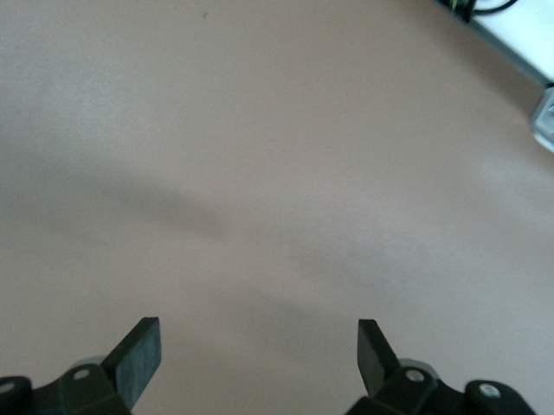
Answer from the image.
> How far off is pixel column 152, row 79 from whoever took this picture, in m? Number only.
0.252
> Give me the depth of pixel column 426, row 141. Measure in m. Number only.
0.297
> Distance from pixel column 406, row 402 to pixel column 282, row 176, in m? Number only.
0.207
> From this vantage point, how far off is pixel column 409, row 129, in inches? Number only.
11.5
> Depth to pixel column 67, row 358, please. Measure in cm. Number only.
26.8
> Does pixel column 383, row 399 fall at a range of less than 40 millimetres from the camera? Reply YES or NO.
NO
